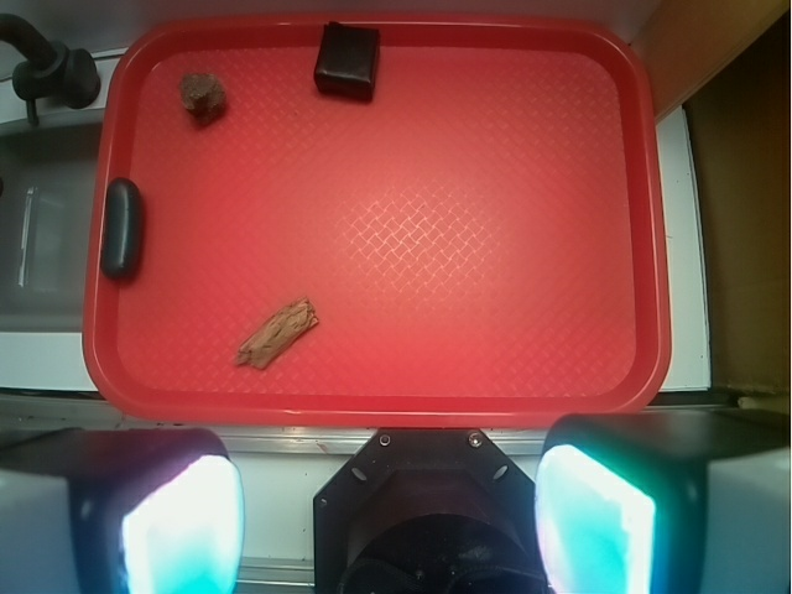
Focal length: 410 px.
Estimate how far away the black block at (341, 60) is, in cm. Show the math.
True size: about 4.0 cm
Edge pixels: (319, 57), (376, 66)
Apparent size = sqrt((376 - 319)^2 + (66 - 57)^2) = 58 px
Depth = focal length * true size / apparent size = 410 * 4.0 / 58 = 28.3 cm
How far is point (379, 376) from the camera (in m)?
0.266
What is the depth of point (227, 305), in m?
0.271
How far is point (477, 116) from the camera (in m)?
0.283
